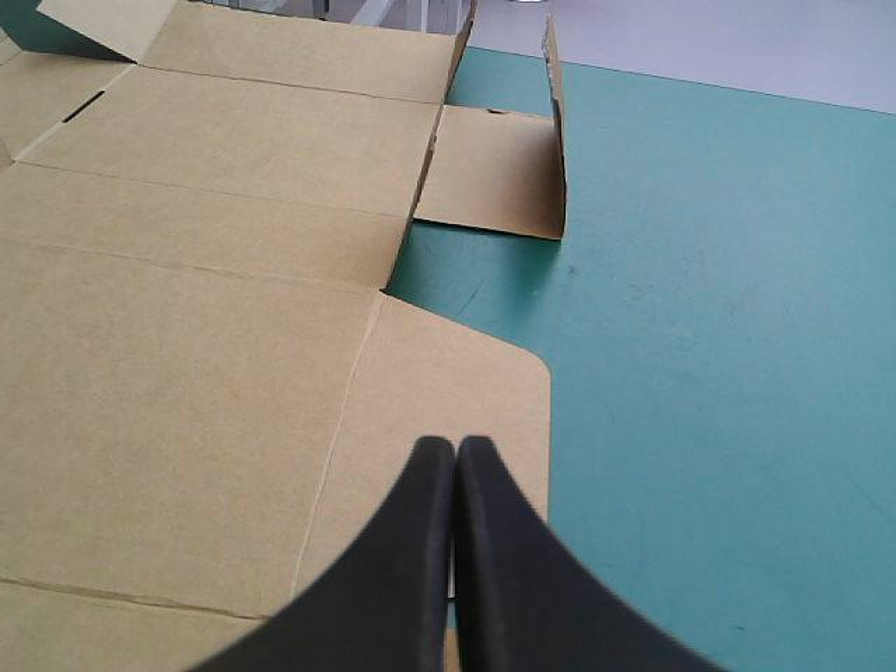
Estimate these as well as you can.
Straight-line range from the fingertips to the box @ (182, 350): 27.4 centimetres.
